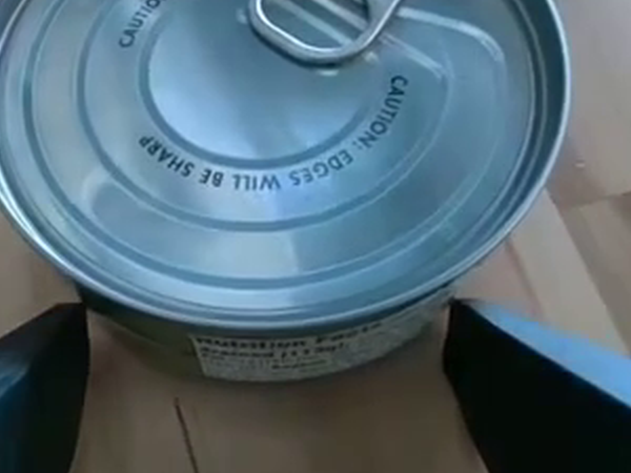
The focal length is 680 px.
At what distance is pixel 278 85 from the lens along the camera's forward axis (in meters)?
0.090

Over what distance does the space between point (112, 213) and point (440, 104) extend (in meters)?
0.044

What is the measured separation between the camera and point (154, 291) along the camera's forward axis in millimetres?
77

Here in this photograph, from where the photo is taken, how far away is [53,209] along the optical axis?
0.080 metres

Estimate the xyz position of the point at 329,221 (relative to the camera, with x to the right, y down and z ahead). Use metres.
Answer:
(0.001, -0.002, 0.083)

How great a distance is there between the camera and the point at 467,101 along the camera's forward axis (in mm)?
90

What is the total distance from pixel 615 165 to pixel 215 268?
0.063 metres

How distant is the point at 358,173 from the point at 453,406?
0.112 feet

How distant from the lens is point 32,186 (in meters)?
0.080

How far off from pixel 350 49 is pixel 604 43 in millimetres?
48

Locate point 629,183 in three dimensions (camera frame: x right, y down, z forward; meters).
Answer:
(0.045, -0.008, 0.106)

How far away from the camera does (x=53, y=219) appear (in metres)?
0.079

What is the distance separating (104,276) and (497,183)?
0.048 metres

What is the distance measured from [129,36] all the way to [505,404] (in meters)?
0.067

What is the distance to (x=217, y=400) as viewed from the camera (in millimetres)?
91

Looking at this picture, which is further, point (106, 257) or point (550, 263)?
point (550, 263)

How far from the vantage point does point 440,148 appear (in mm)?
88

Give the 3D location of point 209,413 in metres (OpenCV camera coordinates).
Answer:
(-0.014, 0.023, 0.090)

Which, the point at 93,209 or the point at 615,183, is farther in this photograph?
the point at 615,183

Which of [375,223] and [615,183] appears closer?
[375,223]

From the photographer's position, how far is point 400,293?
8.0 cm
